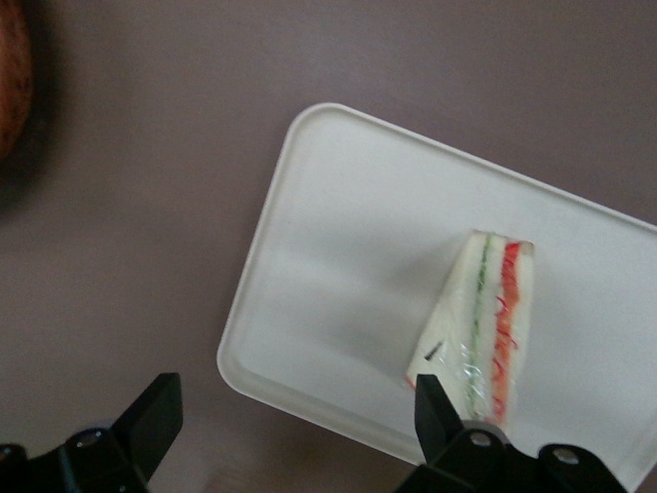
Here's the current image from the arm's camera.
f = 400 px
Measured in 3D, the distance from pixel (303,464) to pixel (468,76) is 37.4 centimeters.
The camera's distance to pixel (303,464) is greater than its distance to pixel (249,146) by 6.8 centimeters.
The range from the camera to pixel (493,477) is 9.2 centimeters.
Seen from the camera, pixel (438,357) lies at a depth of 32.1 centimeters.
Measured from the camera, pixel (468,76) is 28.8 centimeters away.
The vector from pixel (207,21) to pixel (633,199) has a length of 34.7 centimeters.
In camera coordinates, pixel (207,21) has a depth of 30.3 centimeters.
